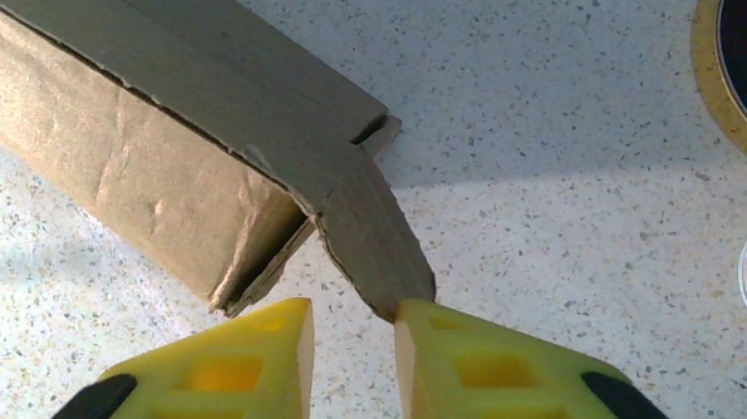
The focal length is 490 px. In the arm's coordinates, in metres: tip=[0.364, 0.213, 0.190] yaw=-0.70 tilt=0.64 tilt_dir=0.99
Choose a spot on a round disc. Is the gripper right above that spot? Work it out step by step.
Round disc: pixel (721, 48)
Spot straight below the gripper: (381, 262)
Gap right in the image: about 0.173 m
Gap up in the image: about 0.107 m
Image right, in the arm's axes = (cos(yaw), sin(yaw)) = (cos(-0.70), sin(-0.70)) = (0.765, -0.644)
Image up, in the arm's axes = (-sin(yaw), cos(yaw)) = (0.644, 0.765)
Move = gap right * image right + gap up * image up = 0.173 * (0.765, -0.644) + 0.107 * (0.644, 0.765) = (0.201, -0.030) m
New position = tip + move = (0.364, 0.213) + (0.201, -0.030) = (0.565, 0.183) m
Distance to move = sqrt(0.201^2 + (-0.030)^2) = 0.203 m
Lined up (within 0.02 m)? 0.203 >= 0.02, so no
